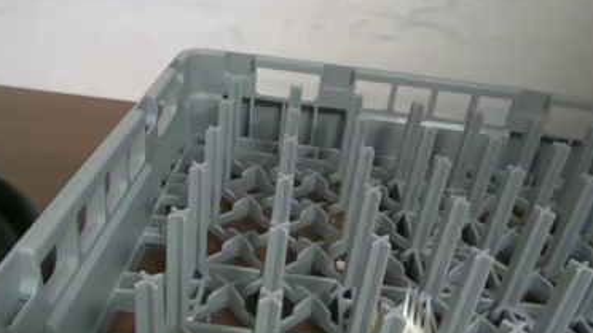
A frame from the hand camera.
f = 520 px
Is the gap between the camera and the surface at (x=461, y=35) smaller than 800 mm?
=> yes
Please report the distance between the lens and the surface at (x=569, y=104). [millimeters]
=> 496 mm
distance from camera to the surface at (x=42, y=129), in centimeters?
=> 53.2 cm
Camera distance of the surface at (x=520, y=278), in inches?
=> 14.0 in
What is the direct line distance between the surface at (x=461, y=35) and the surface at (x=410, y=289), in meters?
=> 0.336 m
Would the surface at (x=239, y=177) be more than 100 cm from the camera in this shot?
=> no
